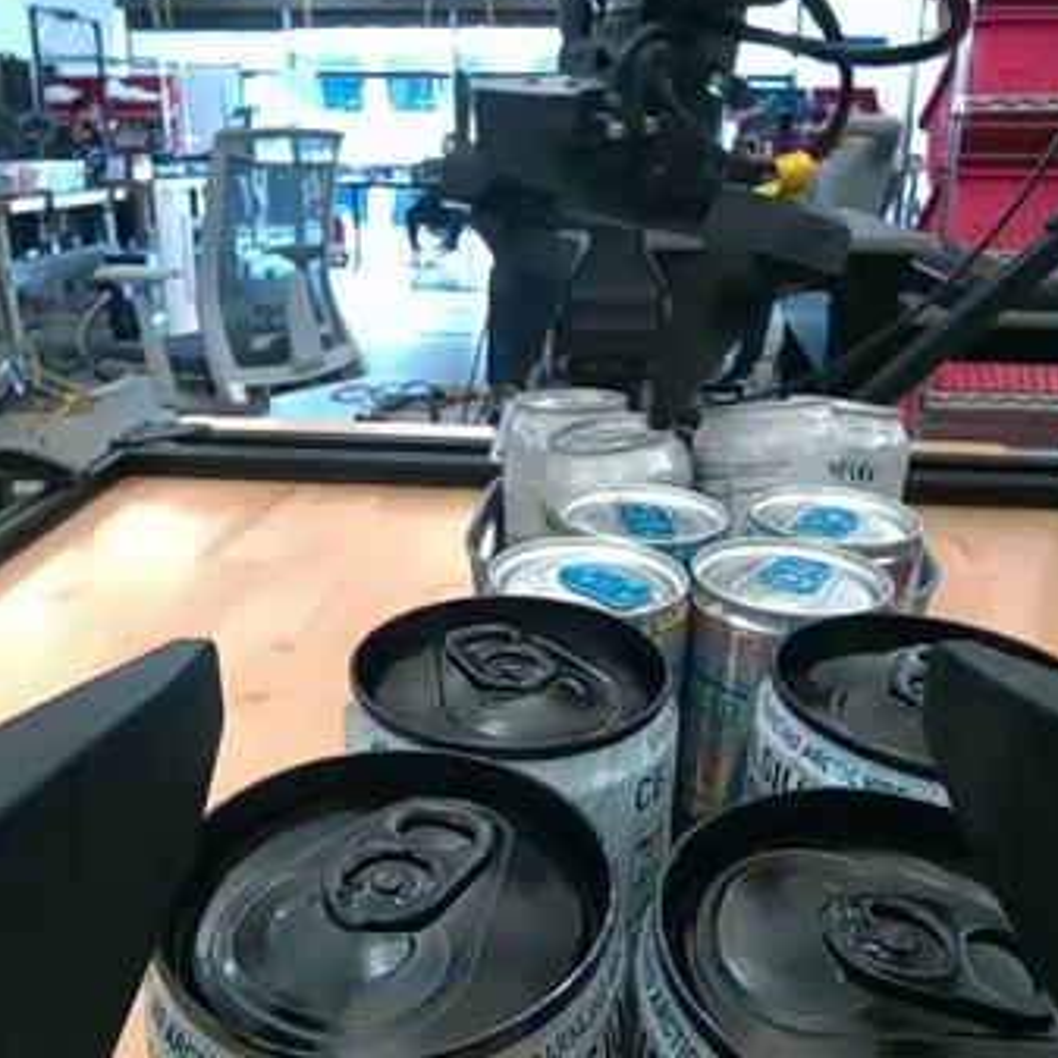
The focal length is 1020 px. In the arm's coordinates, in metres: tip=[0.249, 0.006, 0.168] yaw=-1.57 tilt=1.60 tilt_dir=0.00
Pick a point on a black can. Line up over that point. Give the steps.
Black can: pixel (827, 949)
Spot straight below the gripper: (590, 969)
Gap right in the image ≈ 0.029 m
Gap up in the image ≈ 0.003 m
Image right, in the arm's axes = (cos(yaw), sin(yaw)) = (cos(-1.57), sin(-1.57)) = (0.001, -1.000)
Image up, in the arm's axes = (-sin(yaw), cos(yaw)) = (1.000, 0.001)
Move = gap right × image right + gap up × image up = 0.029 × (0.001, -1.000) + 0.003 × (1.000, 0.001) = (0.003, -0.029) m
Goal = tip + move = (0.249, 0.006) + (0.003, -0.029) = (0.252, -0.023) m
Length of the move = √(0.003² + (-0.029)²) = 0.029 m
Lined up to begin with (within 0.02 m)? 0.029 ≥ 0.02, so no
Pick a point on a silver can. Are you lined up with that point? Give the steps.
Silver can: pixel (667, 519)
Spot straight below the gripper: (590, 969)
Gap right in the image ≈ 0.039 m
Gap up in the image ≈ 0.197 m
Image right, in the arm's axes = (cos(yaw), sin(yaw)) = (cos(-1.57), sin(-1.57)) = (0.001, -1.000)
Image up, in the arm's axes = (-sin(yaw), cos(yaw)) = (1.000, 0.001)
Move = gap right × image right + gap up × image up = 0.039 × (0.001, -1.000) + 0.197 × (1.000, 0.001) = (0.197, -0.039) m
Goal = tip + move = (0.249, 0.006) + (0.197, -0.039) = (0.446, -0.033) m
Length of the move = √(0.197² + (-0.039)²) = 0.201 m
Lined up (within 0.02 m)? 0.201 ≥ 0.02, so no
